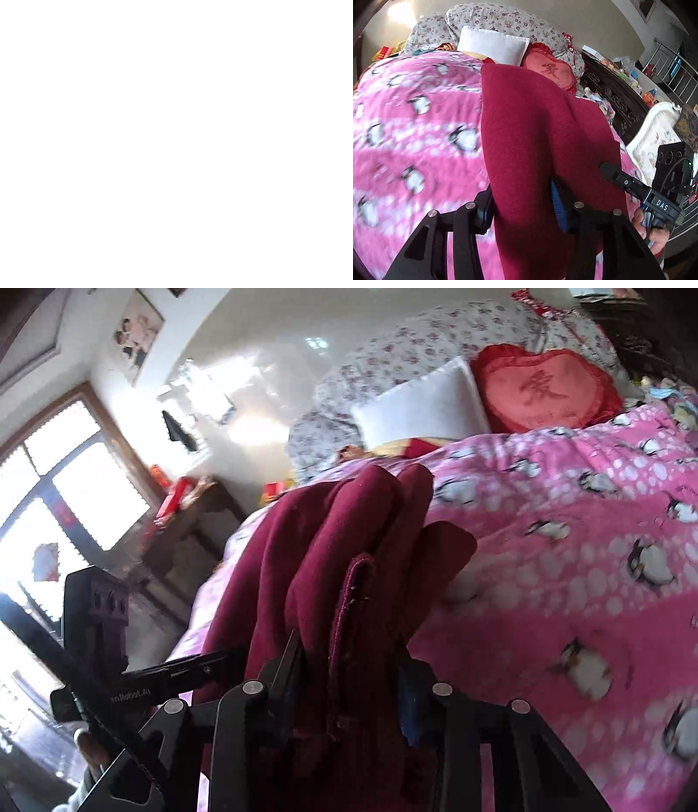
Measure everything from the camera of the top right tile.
I want the one farther from the camera, the pink penguin blanket seen at (413, 129) or the dark red garment seen at (534, 140).
=> pink penguin blanket
What's the length of the vector from the pink penguin blanket seen at (413, 129) to the dark red garment seen at (534, 140) in centimetres? Number only.
=> 21.0
Identify whichever of the white pillow seen at (493, 47) and the red heart cushion seen at (551, 69) lies farther from the camera.
=> red heart cushion
